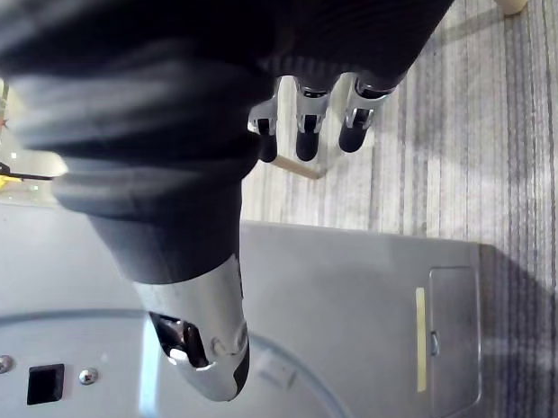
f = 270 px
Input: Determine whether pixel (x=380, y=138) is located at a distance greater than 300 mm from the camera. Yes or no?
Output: yes
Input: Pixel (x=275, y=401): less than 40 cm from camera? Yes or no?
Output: yes
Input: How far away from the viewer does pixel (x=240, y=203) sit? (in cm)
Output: Close to 6.5 cm.
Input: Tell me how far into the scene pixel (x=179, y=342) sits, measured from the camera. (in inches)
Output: About 2.6 in from the camera.
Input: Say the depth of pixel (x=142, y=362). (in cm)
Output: About 15.0 cm from the camera.
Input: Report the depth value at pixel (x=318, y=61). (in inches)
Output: Around 2.5 in.
